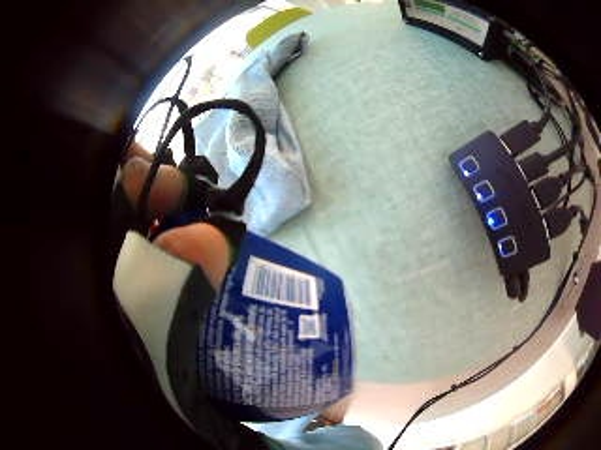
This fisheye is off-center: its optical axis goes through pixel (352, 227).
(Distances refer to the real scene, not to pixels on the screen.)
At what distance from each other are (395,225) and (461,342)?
0.152 metres

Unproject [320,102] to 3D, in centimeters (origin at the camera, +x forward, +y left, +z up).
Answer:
(12.1, 3.3, 12.8)

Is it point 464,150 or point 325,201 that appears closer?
point 464,150

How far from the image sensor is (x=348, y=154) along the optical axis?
0.121m

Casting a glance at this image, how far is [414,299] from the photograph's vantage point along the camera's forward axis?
12.1 cm

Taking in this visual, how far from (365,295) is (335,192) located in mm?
99

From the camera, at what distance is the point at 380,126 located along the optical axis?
0.357 feet

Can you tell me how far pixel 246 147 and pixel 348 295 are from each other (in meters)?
0.162

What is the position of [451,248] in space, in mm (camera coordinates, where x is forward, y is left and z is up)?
(105, -79, -17)

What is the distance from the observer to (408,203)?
11.2cm

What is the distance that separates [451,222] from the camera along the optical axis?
4.03 inches

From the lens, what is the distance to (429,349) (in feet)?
0.398

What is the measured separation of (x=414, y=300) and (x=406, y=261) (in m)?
0.041

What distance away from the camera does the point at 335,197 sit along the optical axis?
0.131 metres

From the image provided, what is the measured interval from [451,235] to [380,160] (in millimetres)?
82

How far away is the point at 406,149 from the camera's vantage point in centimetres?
10.5

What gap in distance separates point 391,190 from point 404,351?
17.7 centimetres

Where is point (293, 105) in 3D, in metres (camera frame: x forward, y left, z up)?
(0.131, 0.067, 0.139)

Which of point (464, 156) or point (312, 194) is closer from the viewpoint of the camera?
point (464, 156)

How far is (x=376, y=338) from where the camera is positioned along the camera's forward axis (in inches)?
5.63

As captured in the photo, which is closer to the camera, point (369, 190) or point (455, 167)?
point (455, 167)
